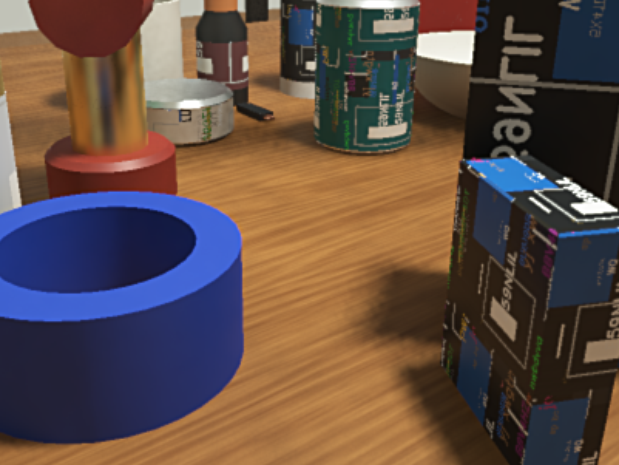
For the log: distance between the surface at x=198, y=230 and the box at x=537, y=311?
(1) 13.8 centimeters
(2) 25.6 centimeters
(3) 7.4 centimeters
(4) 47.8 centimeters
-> (1) 13.8 centimeters
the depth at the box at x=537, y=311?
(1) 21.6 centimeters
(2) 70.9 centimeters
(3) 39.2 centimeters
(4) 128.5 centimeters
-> (1) 21.6 centimeters
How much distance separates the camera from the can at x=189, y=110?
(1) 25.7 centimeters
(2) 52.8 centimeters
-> (2) 52.8 centimeters
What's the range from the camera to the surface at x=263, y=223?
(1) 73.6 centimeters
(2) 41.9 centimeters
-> (2) 41.9 centimeters
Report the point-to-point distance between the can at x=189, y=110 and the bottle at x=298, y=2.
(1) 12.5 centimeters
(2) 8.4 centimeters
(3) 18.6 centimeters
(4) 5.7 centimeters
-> (3) 18.6 centimeters
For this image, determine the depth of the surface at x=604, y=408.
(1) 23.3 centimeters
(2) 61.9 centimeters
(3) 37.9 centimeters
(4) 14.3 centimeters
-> (1) 23.3 centimeters
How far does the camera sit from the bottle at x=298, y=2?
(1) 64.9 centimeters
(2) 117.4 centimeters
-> (1) 64.9 centimeters
